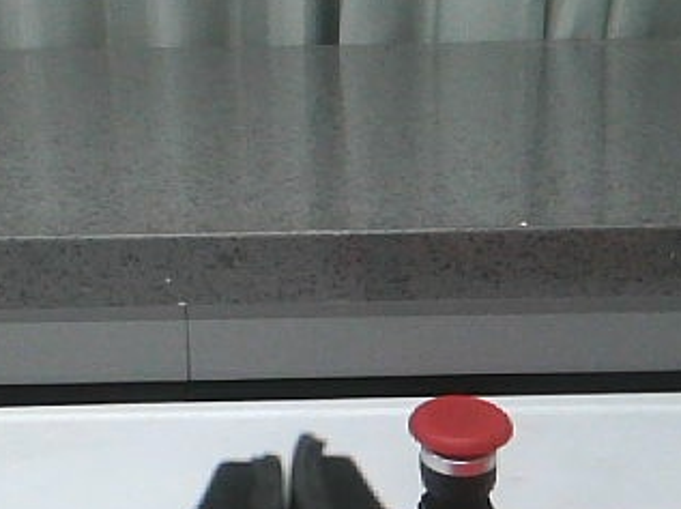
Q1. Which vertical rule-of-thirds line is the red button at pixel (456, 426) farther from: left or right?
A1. left

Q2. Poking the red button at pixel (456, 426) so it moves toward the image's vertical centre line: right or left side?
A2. right

